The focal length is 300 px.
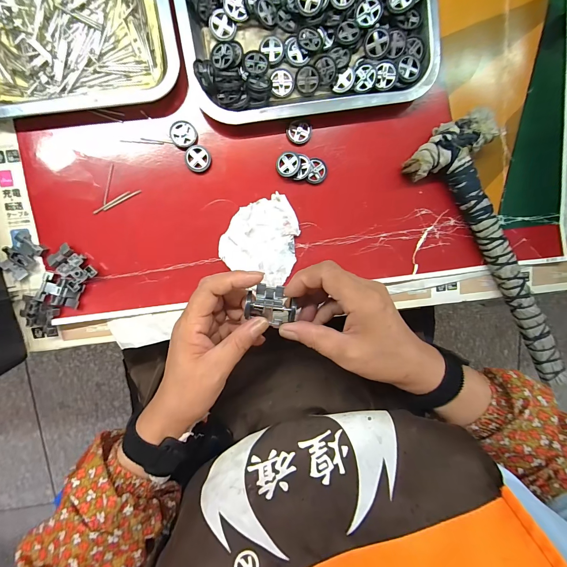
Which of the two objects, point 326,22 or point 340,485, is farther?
point 326,22

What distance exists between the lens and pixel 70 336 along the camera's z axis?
0.346 meters

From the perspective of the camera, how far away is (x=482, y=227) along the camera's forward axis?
1.121 feet

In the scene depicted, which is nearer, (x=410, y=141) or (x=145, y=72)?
(x=145, y=72)

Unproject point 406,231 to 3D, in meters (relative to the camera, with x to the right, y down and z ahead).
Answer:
(0.148, -0.063, 0.359)

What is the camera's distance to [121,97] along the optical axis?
0.298m

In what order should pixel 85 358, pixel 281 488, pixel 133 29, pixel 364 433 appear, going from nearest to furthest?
1. pixel 281 488
2. pixel 364 433
3. pixel 133 29
4. pixel 85 358

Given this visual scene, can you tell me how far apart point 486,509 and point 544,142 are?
0.411 metres

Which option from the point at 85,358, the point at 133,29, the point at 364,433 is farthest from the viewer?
the point at 85,358

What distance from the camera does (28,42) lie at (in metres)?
0.292

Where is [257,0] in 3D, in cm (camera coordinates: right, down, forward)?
(-2.6, -28.6, 30.2)

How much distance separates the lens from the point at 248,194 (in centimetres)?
33.7

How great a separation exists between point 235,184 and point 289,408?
9.95 inches

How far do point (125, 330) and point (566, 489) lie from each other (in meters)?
0.452

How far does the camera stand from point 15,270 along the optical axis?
0.324 meters

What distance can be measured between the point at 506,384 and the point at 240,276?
0.269 m

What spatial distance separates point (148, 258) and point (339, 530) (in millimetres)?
303

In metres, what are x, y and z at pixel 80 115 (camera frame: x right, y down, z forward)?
(-0.211, -0.175, 0.310)

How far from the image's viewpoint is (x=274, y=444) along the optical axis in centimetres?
25.5

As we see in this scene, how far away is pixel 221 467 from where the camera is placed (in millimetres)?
251

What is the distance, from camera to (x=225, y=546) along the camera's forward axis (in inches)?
7.59

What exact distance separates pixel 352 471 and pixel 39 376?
122.3 centimetres

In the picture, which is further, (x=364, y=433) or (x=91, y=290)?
(x=91, y=290)
